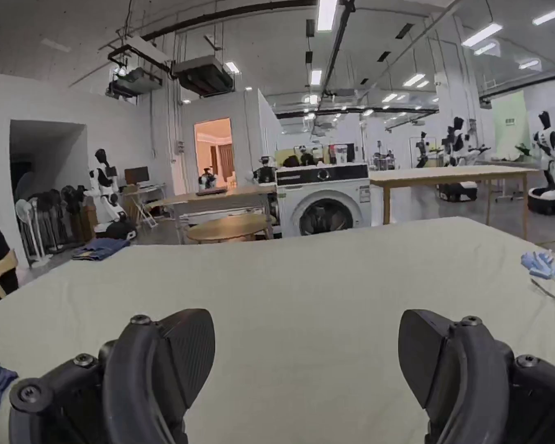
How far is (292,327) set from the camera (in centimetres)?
42.4

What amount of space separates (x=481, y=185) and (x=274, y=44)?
7.389 m

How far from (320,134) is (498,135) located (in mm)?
5639

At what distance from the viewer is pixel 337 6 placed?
8.181ft

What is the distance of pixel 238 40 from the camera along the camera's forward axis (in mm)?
5864

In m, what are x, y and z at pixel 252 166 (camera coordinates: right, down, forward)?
(-0.694, -1.508, 6.220)

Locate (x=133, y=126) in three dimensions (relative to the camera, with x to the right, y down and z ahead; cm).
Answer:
(-377.5, -235.7, 498.1)

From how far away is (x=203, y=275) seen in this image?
28.11 inches

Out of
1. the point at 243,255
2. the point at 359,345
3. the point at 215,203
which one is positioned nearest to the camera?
the point at 359,345

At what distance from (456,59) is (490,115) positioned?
1.853 meters

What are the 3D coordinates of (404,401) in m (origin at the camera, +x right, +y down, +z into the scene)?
(0.155, 0.241, 0.214)

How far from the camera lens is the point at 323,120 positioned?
753.6cm

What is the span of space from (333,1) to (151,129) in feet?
17.259

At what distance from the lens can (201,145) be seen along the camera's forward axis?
658.5 centimetres

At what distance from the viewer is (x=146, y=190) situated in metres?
4.488

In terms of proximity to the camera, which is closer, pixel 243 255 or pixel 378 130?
pixel 243 255

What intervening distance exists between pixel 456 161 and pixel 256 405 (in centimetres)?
452.3

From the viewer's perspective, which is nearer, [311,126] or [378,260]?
[378,260]

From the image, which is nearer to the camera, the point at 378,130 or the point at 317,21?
the point at 317,21

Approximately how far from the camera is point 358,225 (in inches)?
55.97

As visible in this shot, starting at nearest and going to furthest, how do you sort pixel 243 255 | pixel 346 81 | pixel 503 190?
pixel 243 255 → pixel 503 190 → pixel 346 81

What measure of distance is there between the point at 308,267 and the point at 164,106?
636.3 centimetres

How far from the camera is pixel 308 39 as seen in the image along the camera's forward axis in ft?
20.121
